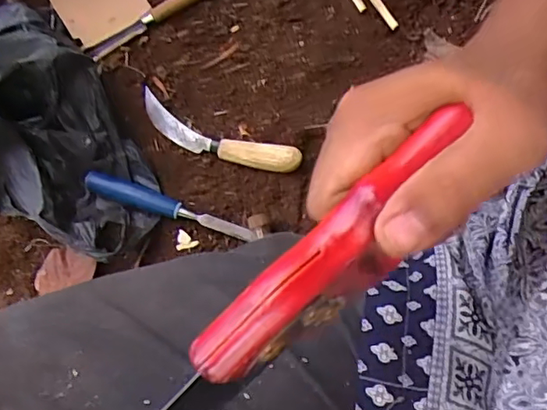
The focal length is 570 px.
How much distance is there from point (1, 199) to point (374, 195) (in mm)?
527

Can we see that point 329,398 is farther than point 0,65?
No

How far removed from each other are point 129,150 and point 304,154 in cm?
19.6

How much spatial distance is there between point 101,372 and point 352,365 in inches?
5.51

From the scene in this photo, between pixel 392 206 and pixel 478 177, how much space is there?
0.103 feet

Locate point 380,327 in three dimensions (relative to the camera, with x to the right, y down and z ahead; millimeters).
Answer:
(63, 72, 336)

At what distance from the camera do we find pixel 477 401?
0.310 metres

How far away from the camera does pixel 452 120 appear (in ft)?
0.707

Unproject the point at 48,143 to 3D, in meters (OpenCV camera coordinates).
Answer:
(-0.249, -0.068, 0.634)

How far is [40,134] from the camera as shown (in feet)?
2.072

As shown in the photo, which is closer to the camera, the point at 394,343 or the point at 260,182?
the point at 394,343

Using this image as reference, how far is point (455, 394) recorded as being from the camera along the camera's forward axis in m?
0.311

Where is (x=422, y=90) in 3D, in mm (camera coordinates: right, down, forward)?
(56, -43, 214)

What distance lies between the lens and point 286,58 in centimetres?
67.6

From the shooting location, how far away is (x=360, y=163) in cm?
21.7

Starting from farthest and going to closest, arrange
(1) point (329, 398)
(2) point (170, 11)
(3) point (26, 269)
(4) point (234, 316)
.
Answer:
(2) point (170, 11)
(3) point (26, 269)
(1) point (329, 398)
(4) point (234, 316)

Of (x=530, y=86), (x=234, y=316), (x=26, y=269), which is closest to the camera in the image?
(x=234, y=316)

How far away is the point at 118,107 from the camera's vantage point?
0.665m

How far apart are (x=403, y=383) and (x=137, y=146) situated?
1.415 feet

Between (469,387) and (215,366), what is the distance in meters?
0.178

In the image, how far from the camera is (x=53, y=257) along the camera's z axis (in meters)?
0.636

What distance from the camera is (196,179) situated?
2.137 ft

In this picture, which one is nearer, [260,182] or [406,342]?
[406,342]
